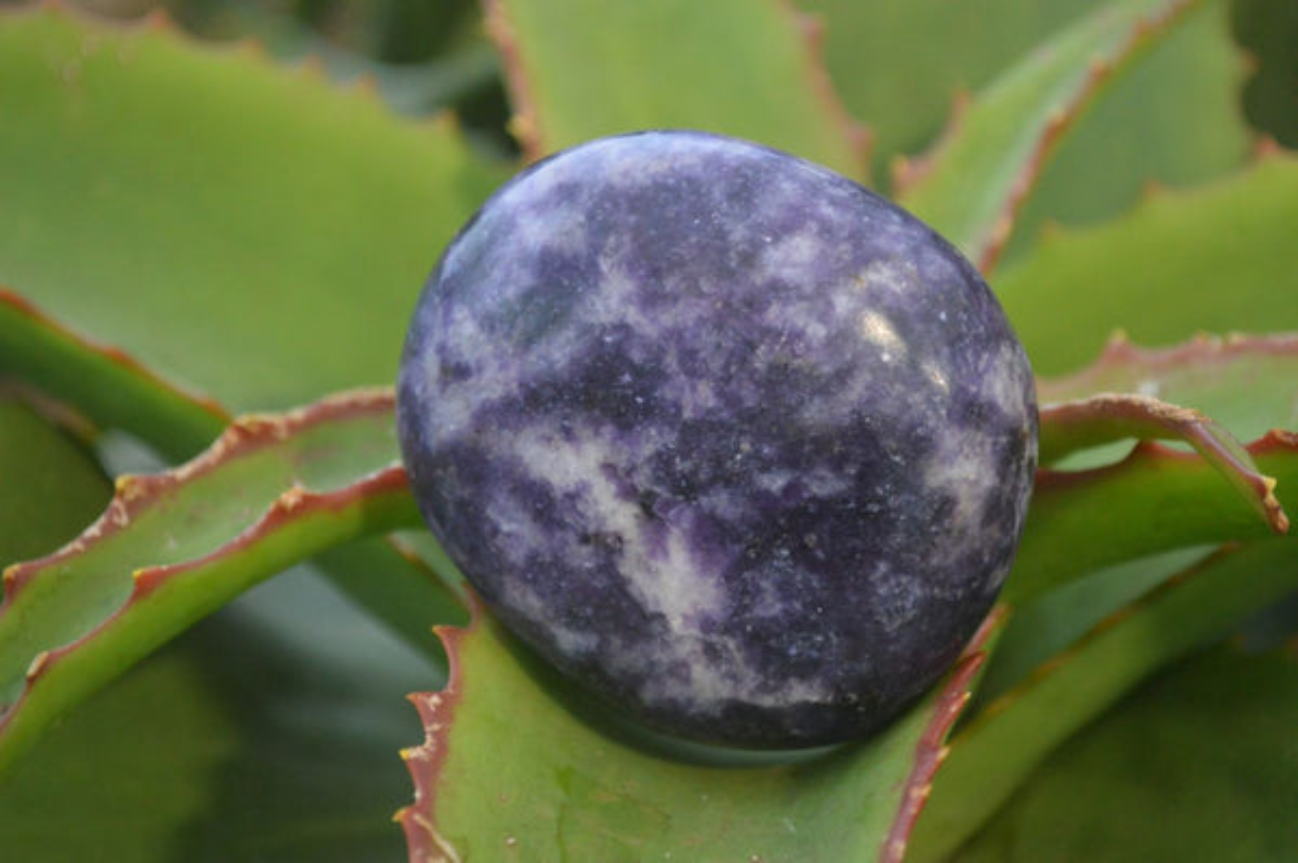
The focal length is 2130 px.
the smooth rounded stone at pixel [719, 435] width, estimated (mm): 53
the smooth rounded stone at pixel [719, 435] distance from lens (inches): 7.6
